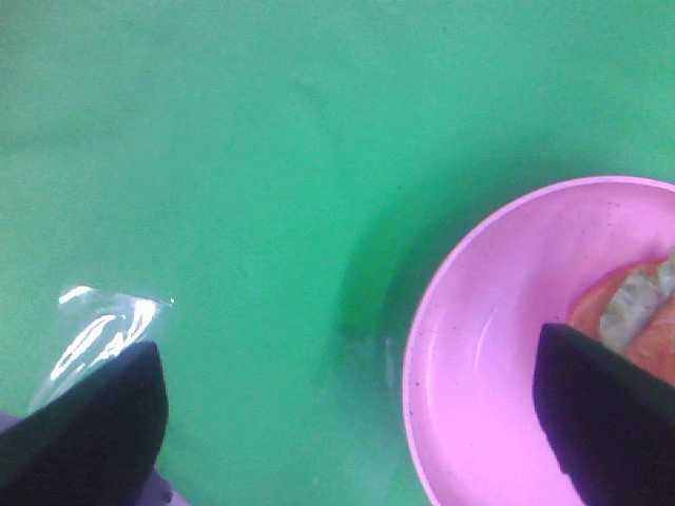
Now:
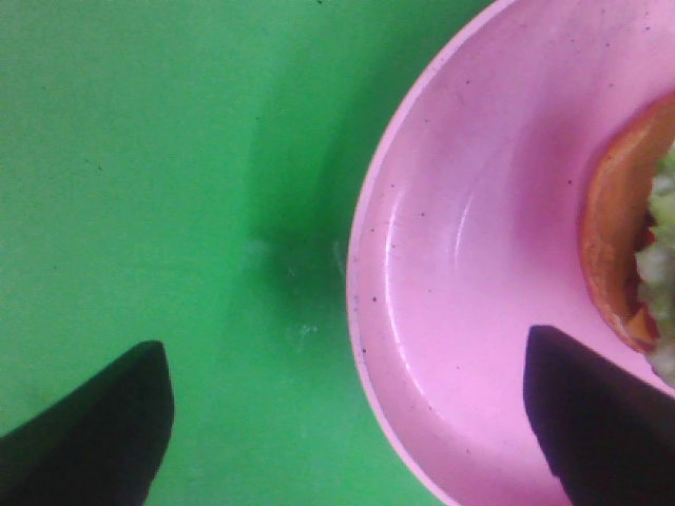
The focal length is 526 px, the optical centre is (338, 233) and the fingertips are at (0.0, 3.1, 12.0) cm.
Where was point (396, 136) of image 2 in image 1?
[444, 274]
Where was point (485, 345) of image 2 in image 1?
[492, 427]
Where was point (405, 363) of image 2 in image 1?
[433, 434]
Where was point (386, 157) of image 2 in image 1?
[437, 286]
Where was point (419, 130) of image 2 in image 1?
[458, 272]
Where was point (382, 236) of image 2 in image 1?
[427, 340]
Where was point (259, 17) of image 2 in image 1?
[361, 192]
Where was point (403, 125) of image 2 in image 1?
[449, 268]
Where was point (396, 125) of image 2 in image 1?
[445, 268]
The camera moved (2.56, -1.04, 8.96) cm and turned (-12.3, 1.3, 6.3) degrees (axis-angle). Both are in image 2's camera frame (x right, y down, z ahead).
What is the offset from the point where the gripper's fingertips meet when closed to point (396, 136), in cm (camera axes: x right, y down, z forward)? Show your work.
In image 1: (444, 274)
Lens distortion: small
With the camera's turn undone = (444, 274) rotated by (12.3, -1.3, -6.3) degrees = (430, 149)
Shift in x = 430 - 396 = 34 px
Pixels from centre = 430 - 338 = 92 px
Depth = (focal length * move right - pixels from centre * move ahead) / shift = (526 * 2.56 - 92 * 8.96) / 34 = (1346.56 - 824.32) / 34 = 522.24 / 34 = 15.4 cm
Right of the camera = (x - centre x) * depth / focal length = (396 - 338) * 15.4 / 526 = 1.7 cm
Down from the camera = (y - centre y) * depth / focal length = (136 - 233) * 15.4 / 526 = -2.8 cm
Offset = (right, down, depth) - fingertips = (1.7, -2.8, 15.4) - (0.0, 3.1, 12.0) = (1.7, -5.9, 3.4) cm
Between the fingers? no
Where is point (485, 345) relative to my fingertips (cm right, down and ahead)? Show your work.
In image 1: (492, 427)
Lens distortion: small
With the camera's turn undone = (492, 427) rotated by (12.3, -1.3, -6.3) degrees = (485, 290)
Shift in y = 290 - 345 = -55 px
Pixels from centre = 290 - 233 = 57 px
Depth = (focal length * move down - pixels from centre * move ahead) / shift = (526 * (-1.04) - 57 * 8.96) / (-55) = (-547.04 - 510.72) / (-55) = -1057.76 / (-55) = 19.2 cm
Right of the camera = (x - centre x) * depth / focal length = (485 - 338) * 19.2 / 526 = 5.4 cm
Down from the camera = (y - centre y) * depth / focal length = (345 - 233) * 19.2 / 526 = 4.1 cm
Offset = (right, down, depth) - fingertips = (5.4, 4.1, 19.2) - (0.0, 3.1, 12.0) = (5.4, 1.0, 7.2) cm
Between the fingers? no
